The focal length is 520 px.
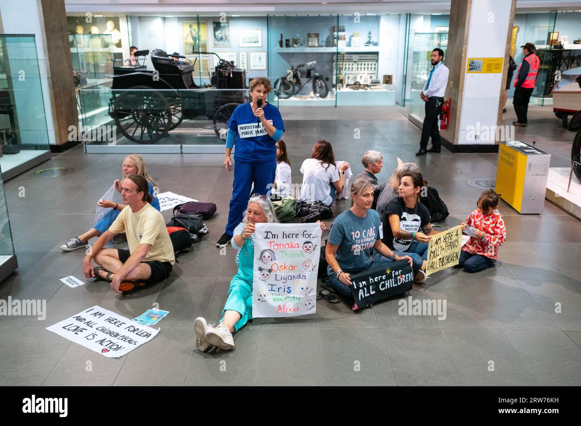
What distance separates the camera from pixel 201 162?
10258mm

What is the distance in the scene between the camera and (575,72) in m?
13.6

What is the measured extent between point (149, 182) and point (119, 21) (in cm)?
1322

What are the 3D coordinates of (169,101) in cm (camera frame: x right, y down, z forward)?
(-248, -228, 1062)

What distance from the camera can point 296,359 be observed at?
4023 millimetres

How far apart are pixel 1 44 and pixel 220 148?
434 centimetres

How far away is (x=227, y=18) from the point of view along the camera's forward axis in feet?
55.9

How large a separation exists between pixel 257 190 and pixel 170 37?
12692 millimetres

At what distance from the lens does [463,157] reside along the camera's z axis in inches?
416

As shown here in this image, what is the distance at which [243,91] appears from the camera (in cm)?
1076

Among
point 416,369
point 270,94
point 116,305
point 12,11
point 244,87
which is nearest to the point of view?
point 416,369

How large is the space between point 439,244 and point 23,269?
4.39 m

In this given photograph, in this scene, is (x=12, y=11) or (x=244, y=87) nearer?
(x=12, y=11)

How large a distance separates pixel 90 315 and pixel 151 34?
14391mm

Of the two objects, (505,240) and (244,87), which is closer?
(505,240)

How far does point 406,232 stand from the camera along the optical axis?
5.32m

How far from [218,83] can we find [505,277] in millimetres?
8312

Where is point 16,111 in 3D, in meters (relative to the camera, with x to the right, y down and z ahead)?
(-5.10, -1.88, 9.68)

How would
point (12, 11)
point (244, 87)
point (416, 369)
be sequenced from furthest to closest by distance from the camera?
point (244, 87), point (12, 11), point (416, 369)

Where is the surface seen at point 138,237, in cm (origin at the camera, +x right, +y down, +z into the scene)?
(-146, 24, 501)

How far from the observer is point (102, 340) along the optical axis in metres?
4.27

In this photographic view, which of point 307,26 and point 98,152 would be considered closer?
point 98,152

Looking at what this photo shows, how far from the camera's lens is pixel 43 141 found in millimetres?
10328
